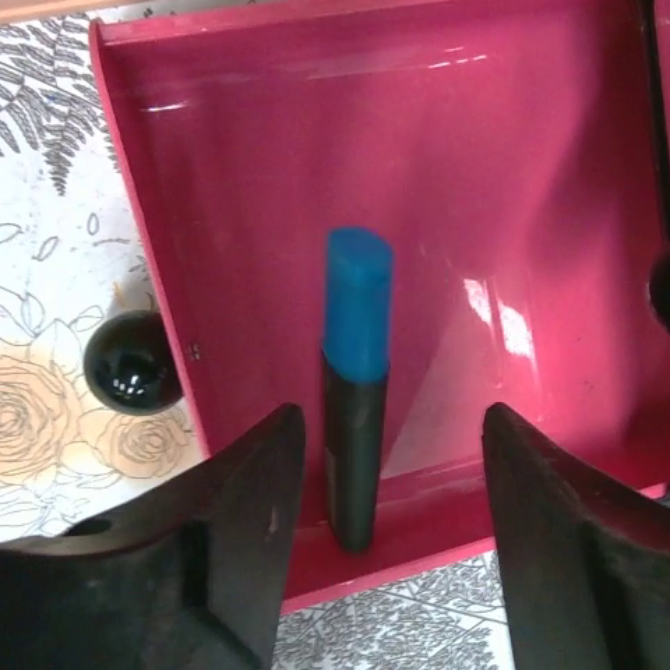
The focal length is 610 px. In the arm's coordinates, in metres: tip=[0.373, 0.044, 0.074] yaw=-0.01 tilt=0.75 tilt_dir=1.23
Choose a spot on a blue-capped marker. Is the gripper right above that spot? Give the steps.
Blue-capped marker: pixel (358, 285)
Going straight down, the gripper lands at: (373, 397)
Error right in the picture ≈ -0.007 m
Error up in the picture ≈ 0.032 m
Picture right, in the arm's axes = (cos(yaw), sin(yaw)) = (cos(-0.01), sin(-0.01)) = (1.000, -0.010)
Picture up, in the arm's axes = (-sin(yaw), cos(yaw)) = (0.010, 1.000)
Move = error right × picture right + error up × picture up = -0.007 × (1.000, -0.010) + 0.032 × (0.010, 1.000) = (-0.007, 0.032) m
New position = tip + move = (0.373, 0.044) + (-0.007, 0.032) = (0.366, 0.076) m
Distance to move = √((-0.007)² + 0.032²) = 0.033 m
Lined up (within 0.02 m)? 0.033 ≥ 0.02, so no
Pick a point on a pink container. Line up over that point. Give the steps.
Pink container: pixel (436, 122)
Going straight down, the gripper lands at: (373, 397)
Error right in the picture ≈ 0.033 m
Error up in the picture ≈ 0.080 m
Picture right, in the arm's axes = (cos(yaw), sin(yaw)) = (cos(-0.01), sin(-0.01)) = (1.000, -0.010)
Picture up, in the arm's axes = (-sin(yaw), cos(yaw)) = (0.010, 1.000)
Move = error right × picture right + error up × picture up = 0.033 × (1.000, -0.010) + 0.080 × (0.010, 1.000) = (0.034, 0.080) m
New position = tip + move = (0.373, 0.044) + (0.034, 0.080) = (0.407, 0.124) m
Distance to move = √(0.034² + 0.080²) = 0.087 m
Already lined up (within 0.02 m)? 0.087 ≥ 0.02, so no
